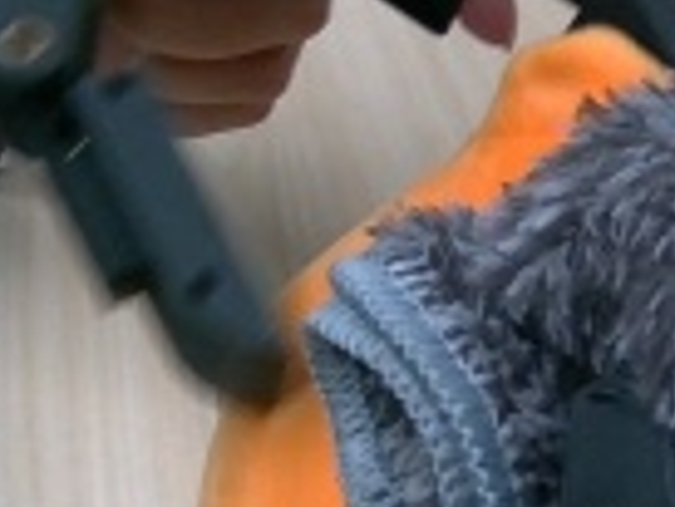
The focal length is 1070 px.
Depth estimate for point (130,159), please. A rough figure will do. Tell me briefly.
Point (130,159) sits about 5 inches away.
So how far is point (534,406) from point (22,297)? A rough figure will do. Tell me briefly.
Somewhere around 9 inches.
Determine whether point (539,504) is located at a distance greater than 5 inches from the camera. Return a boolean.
False
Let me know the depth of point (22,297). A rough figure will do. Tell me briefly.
Approximately 12 inches.
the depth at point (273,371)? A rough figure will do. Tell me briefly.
Point (273,371) sits about 5 inches away.
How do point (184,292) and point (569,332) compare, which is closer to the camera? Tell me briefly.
Point (569,332), I think.
